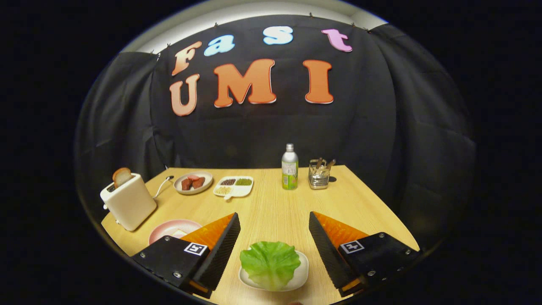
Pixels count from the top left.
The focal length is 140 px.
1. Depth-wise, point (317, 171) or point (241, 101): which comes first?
Point (317, 171)
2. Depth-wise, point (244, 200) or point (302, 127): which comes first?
Point (244, 200)
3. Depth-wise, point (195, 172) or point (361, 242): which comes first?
Point (361, 242)
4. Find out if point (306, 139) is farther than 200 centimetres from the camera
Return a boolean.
False
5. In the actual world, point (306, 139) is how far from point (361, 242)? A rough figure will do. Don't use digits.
Seventy-three centimetres
